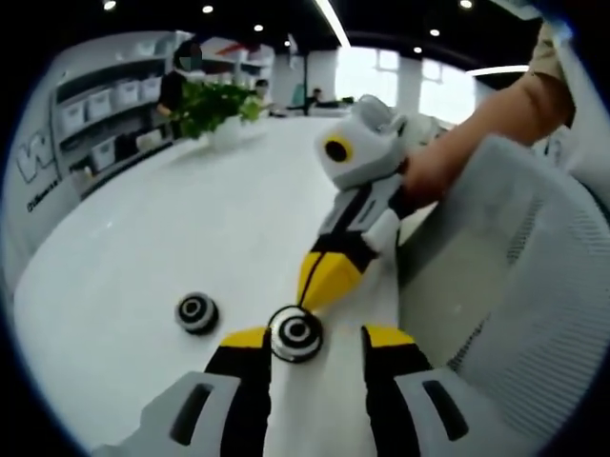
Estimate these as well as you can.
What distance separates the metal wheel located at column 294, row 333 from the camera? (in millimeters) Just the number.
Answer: 144
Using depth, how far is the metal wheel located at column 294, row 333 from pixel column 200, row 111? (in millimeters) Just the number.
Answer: 747
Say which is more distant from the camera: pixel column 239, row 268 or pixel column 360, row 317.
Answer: pixel column 239, row 268
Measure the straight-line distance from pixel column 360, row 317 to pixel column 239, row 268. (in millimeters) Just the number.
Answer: 144
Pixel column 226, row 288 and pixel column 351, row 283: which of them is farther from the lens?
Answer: pixel column 226, row 288
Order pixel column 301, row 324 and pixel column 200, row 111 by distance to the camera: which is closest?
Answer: pixel column 301, row 324
